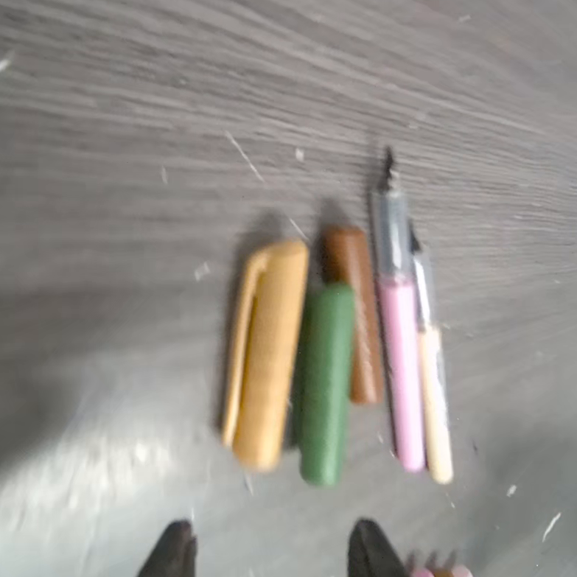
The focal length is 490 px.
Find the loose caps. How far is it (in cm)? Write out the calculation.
Pixel: (325, 375)
Endpoints: (315, 485), (331, 283)
Size in the image = √((331 − 315)² + (485 − 283)²) = 203 px
True size ≈ 5.9 cm
Depth = focal length × true size ÷ size in the image = 490 × 5.9 ÷ 203 = 14.2 cm
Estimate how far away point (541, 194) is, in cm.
25.7
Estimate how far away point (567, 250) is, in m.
0.298
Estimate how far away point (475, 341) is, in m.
0.235
